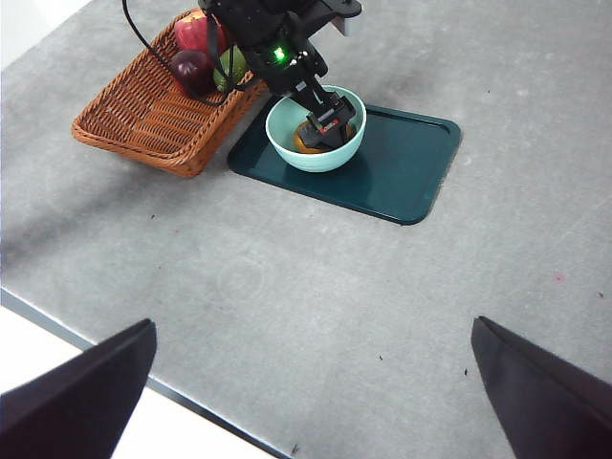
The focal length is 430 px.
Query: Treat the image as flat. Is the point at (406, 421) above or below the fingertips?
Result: In the image, the point at (406, 421) is below the fingertips.
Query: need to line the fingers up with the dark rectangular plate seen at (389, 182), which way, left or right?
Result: right
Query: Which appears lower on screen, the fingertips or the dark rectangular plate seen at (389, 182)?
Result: In the shot, the fingertips appear lower than the dark rectangular plate seen at (389, 182).
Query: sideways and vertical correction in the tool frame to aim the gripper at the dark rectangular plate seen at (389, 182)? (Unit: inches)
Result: It's 3.5 inches to the right and 2.4 inches down in the gripper's frame.
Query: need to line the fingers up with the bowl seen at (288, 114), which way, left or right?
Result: left
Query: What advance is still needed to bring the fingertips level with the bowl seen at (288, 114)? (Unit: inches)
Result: Roughly 17.1 inches ahead of the tips.
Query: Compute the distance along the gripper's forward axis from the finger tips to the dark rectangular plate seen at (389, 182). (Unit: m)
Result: Estimated 0.385 metres.
